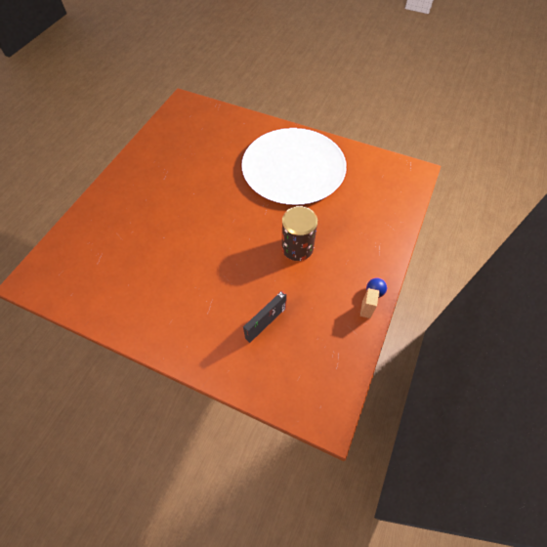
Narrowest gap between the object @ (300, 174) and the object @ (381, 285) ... 24.6 centimetres
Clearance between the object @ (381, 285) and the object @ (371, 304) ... 0.7 centimetres
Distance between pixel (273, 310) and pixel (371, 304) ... 19.4 centimetres
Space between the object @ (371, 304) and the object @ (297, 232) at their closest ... 15.5 centimetres
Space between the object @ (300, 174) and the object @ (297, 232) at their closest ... 7.9 centimetres
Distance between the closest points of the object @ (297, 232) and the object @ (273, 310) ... 11.2 centimetres
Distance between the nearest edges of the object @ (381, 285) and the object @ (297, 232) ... 14.2 centimetres
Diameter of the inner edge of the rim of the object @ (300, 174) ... 26.4 centimetres
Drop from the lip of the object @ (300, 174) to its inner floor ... 1.7 centimetres
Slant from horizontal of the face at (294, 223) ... 0°
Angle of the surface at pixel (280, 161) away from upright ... 90°
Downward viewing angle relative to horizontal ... 60°
